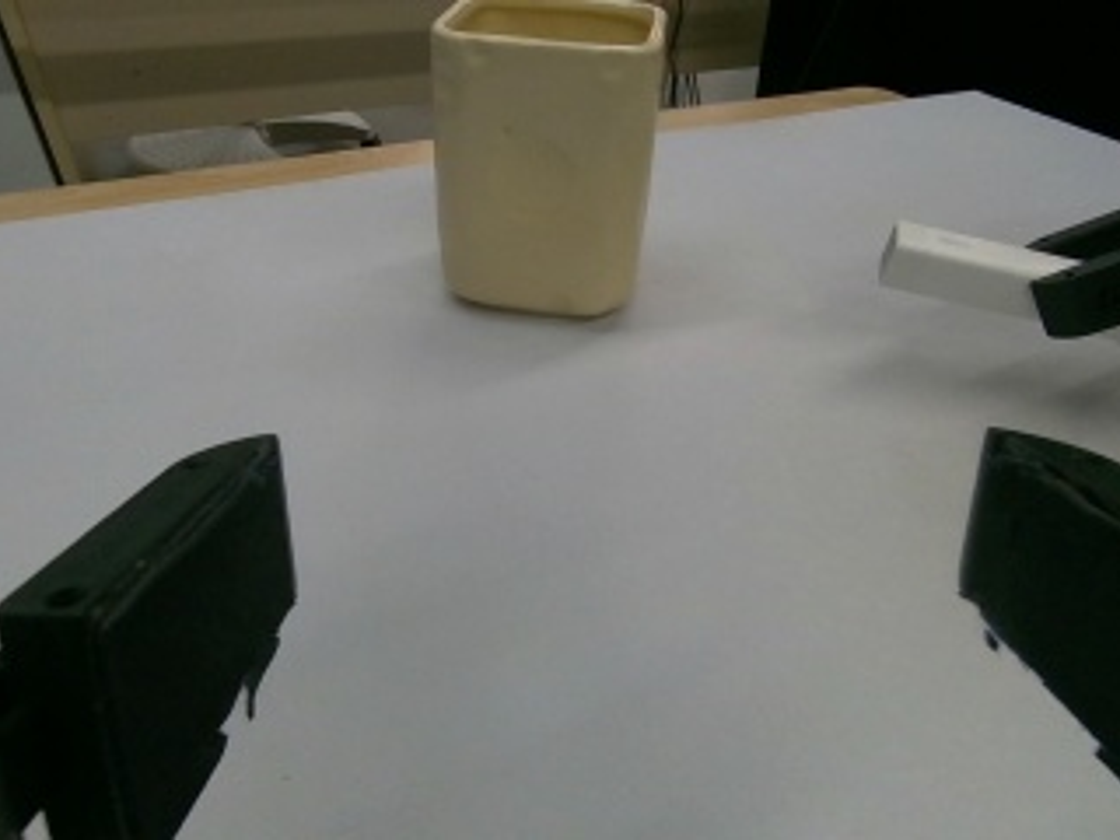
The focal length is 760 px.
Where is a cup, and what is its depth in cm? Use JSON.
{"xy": [544, 64], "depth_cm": 25.4}
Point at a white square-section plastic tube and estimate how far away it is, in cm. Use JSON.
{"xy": [953, 267], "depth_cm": 27.4}
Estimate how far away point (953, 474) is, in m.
0.26
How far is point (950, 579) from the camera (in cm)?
22.4
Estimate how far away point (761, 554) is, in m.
0.23
